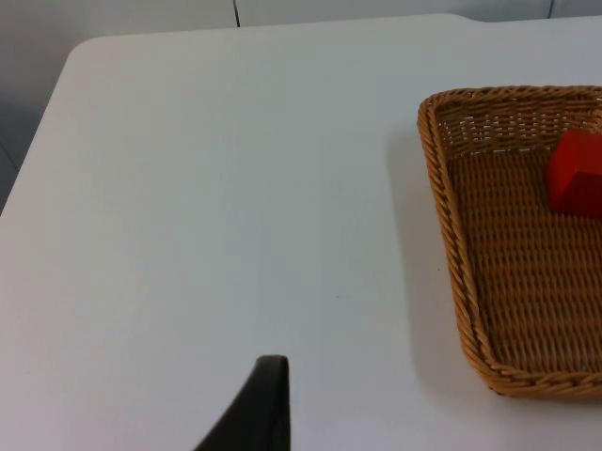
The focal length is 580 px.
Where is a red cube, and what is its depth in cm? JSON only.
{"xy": [574, 174], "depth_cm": 45.2}
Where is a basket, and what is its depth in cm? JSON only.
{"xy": [525, 262], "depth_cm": 46.2}
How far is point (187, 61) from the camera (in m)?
0.691
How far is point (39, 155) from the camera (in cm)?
59.6
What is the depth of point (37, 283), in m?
0.491
